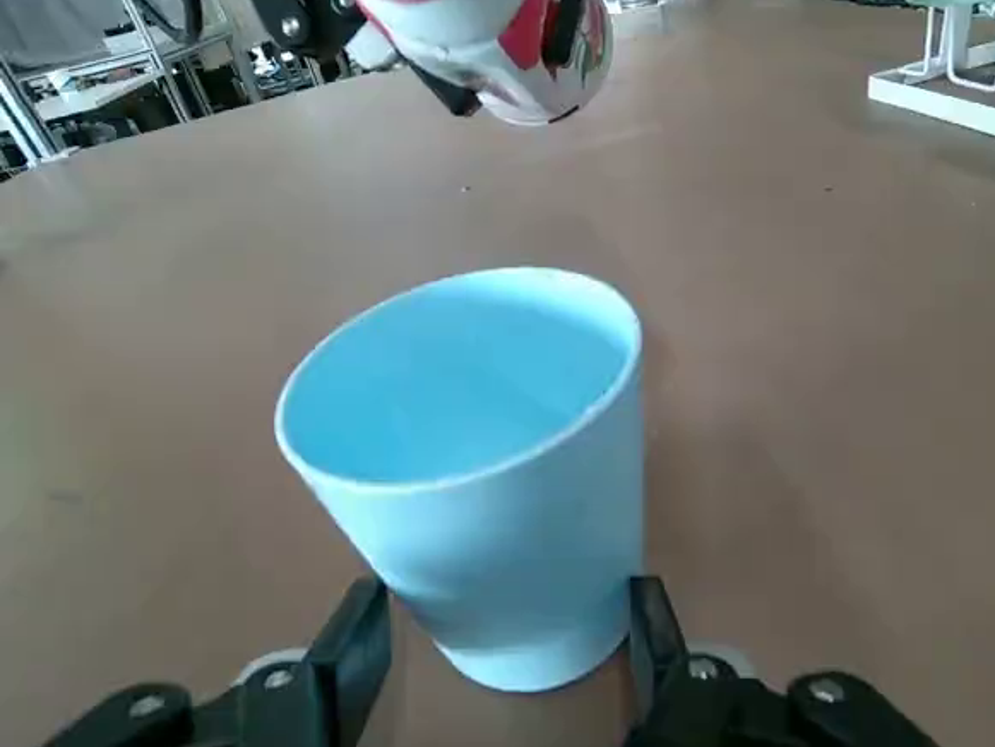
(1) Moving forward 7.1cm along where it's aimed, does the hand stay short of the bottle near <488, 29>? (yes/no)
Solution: No
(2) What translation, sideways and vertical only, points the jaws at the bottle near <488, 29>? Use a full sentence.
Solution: Relative to where the gripper currently aims, the bottle near <488, 29> lies 0.9cm to the left and 14.7cm up.
